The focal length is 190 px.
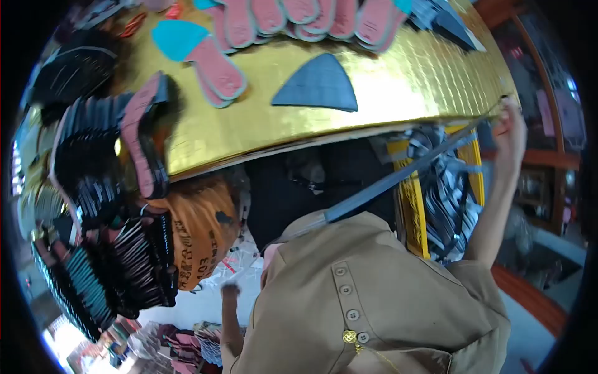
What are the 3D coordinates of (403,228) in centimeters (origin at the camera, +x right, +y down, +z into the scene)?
(35.4, 12.3, 58.1)

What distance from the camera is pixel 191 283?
21.96 inches

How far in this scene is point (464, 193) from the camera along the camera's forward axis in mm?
486

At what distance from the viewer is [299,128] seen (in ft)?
0.956

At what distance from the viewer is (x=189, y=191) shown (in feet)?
2.083

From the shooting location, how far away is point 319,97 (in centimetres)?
27.2

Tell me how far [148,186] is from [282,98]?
29.2cm

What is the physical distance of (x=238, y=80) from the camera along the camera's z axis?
255 mm

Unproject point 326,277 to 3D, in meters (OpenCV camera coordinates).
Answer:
(0.030, 0.096, 0.200)

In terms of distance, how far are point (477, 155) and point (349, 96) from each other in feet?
1.735

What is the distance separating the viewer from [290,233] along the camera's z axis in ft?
1.329

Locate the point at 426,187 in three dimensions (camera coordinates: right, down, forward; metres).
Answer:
(0.397, -0.017, 0.509)

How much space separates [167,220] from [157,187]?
0.754 feet

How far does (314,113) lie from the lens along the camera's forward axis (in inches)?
11.19

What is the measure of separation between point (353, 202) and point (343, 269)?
0.491 ft

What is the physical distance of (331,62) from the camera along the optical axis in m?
0.262

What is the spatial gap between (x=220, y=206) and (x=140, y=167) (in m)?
0.472
